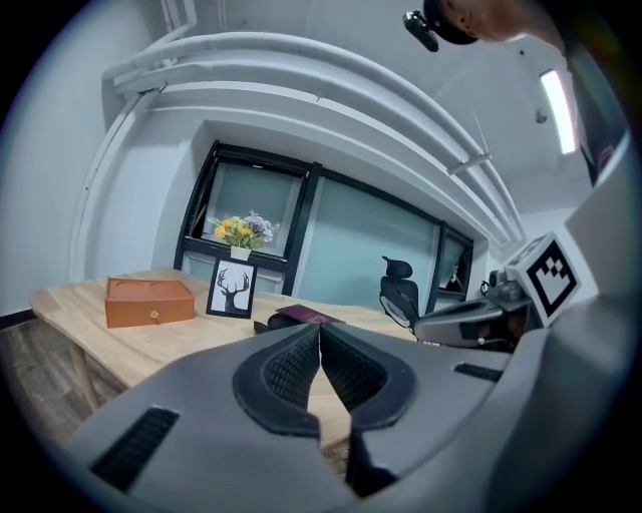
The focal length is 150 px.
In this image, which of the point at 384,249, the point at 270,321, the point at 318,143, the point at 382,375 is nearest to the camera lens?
the point at 382,375

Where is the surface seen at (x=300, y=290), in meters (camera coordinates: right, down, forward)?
(-0.164, 0.320, 1.266)

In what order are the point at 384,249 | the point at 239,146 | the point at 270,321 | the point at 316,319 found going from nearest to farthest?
the point at 270,321 → the point at 316,319 → the point at 239,146 → the point at 384,249

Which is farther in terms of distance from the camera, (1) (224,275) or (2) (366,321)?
(2) (366,321)

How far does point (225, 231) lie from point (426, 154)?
1541 millimetres

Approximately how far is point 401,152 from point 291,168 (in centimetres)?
93.9

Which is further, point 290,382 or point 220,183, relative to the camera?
point 220,183

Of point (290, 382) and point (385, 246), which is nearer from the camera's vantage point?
point (290, 382)

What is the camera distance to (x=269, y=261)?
112.2cm

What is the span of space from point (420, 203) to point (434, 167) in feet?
1.336

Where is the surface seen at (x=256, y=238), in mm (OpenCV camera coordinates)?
(-254, -56, 581)

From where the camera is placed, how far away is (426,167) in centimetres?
110.3

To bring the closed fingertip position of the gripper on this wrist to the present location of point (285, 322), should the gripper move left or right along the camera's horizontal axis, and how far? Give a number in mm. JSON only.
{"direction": "left", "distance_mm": 123}

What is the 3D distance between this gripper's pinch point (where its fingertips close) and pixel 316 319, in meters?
0.451

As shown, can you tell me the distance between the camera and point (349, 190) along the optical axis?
1351mm

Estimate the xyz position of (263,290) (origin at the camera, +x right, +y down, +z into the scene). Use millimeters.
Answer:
(-454, 302, 1160)

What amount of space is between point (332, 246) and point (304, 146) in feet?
2.773

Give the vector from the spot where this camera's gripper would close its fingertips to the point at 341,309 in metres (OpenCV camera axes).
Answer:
(0.122, 0.282, 0.750)

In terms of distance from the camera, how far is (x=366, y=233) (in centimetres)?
139.9

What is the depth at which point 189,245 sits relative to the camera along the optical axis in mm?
983

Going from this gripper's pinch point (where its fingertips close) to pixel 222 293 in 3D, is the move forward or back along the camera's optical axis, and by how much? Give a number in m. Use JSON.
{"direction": "forward", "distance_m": 0.350}

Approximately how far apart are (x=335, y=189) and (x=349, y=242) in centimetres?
50.6

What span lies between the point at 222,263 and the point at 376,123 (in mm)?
1294

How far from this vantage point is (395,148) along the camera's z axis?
101.9 cm

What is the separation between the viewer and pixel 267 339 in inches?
3.24

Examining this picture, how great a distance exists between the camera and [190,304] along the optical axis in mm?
349

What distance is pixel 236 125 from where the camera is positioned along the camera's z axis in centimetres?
80.9
